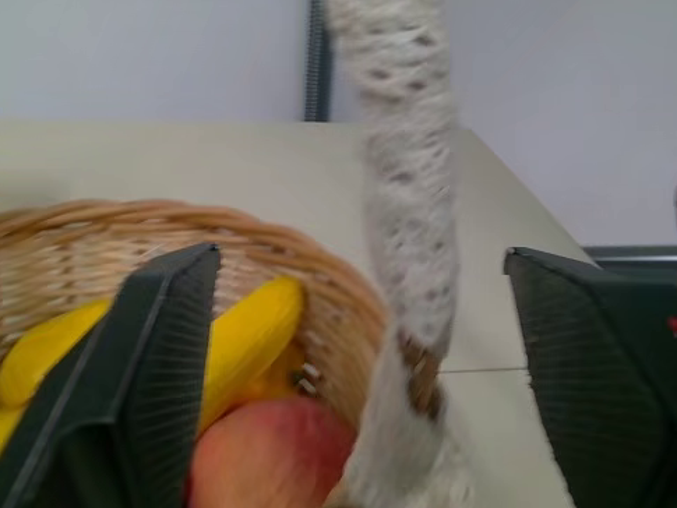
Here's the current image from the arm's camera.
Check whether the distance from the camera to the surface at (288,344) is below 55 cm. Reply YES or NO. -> YES
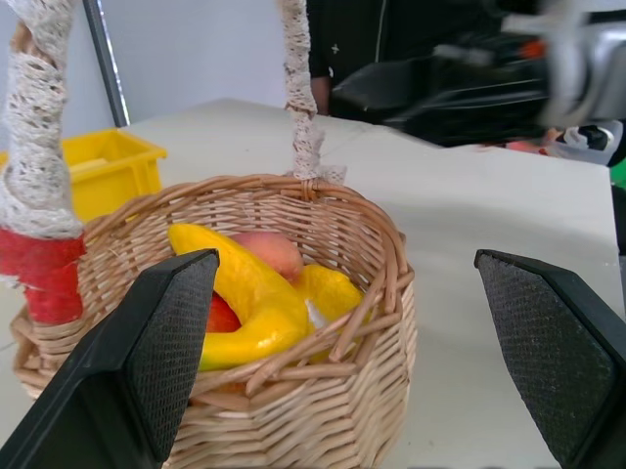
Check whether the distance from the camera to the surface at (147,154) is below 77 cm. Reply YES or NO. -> YES
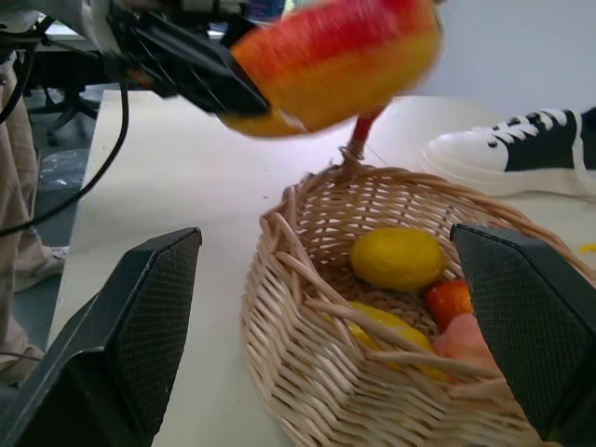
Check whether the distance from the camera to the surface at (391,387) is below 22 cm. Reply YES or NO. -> YES
